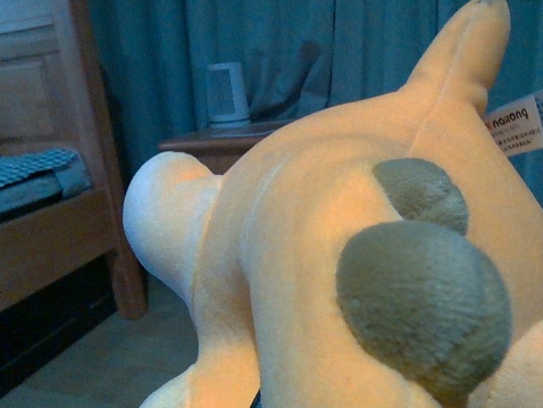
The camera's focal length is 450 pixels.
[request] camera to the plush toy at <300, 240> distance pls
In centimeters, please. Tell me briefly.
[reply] 7.0 cm from the camera.
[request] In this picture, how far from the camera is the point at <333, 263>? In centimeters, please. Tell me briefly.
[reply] Around 6.4 cm.
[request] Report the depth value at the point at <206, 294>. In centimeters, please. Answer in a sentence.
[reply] Its depth is about 12.5 cm.
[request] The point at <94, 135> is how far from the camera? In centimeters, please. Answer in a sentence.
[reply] I'd say 107.2 cm.
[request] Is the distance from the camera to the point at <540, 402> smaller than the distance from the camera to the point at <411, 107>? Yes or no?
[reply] yes
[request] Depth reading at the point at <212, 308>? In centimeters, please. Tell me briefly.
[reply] Somewhere near 12.2 cm.
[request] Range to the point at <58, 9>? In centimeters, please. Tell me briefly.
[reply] Estimated at 99.6 cm.
